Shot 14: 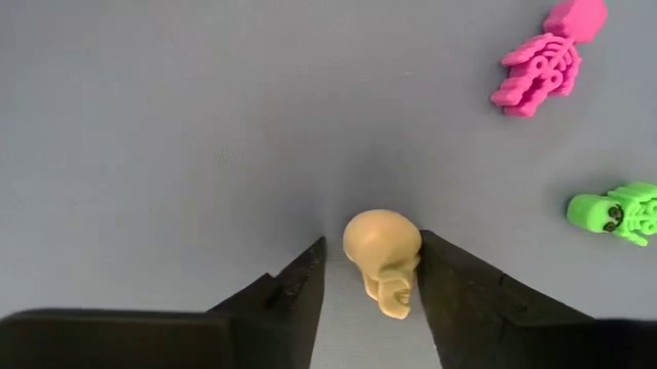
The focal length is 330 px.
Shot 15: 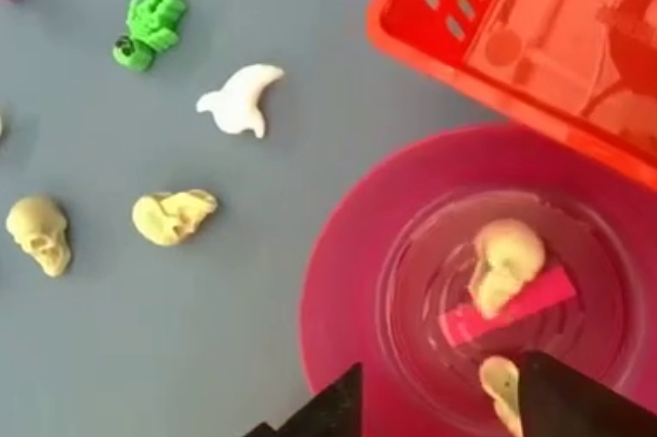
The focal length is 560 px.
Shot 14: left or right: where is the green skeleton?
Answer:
right
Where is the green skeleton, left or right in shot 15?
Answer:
left
